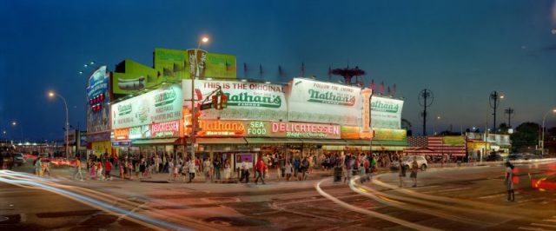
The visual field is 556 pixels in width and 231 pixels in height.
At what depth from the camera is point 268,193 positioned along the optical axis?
23.0 metres

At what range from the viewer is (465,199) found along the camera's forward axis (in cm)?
2000

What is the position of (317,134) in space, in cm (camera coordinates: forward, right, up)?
(4316, 353, -167)

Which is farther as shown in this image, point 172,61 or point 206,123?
point 172,61

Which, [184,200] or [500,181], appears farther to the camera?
[500,181]

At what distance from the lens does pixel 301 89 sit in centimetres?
4238

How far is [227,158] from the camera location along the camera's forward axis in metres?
37.3

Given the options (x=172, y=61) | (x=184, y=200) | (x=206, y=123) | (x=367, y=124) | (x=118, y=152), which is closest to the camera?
(x=184, y=200)

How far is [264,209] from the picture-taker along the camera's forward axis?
16359 mm

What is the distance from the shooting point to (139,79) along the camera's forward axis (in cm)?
6469

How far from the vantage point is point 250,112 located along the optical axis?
38.8 m

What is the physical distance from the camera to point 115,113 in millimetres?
55938

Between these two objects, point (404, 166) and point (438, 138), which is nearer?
point (404, 166)

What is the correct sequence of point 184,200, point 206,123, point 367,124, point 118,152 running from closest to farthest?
point 184,200 → point 206,123 → point 367,124 → point 118,152

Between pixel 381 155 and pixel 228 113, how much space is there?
798 inches

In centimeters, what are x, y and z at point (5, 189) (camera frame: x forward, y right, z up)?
(2312, -1303, -355)

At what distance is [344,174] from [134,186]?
12901 millimetres

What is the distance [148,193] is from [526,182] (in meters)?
22.8

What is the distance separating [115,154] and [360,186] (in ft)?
119

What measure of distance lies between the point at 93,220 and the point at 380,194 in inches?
500

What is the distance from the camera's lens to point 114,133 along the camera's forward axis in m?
54.8

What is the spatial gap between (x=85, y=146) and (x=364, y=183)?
6283cm

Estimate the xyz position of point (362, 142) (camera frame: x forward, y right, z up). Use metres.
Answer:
(48.19, 8.45, -2.73)
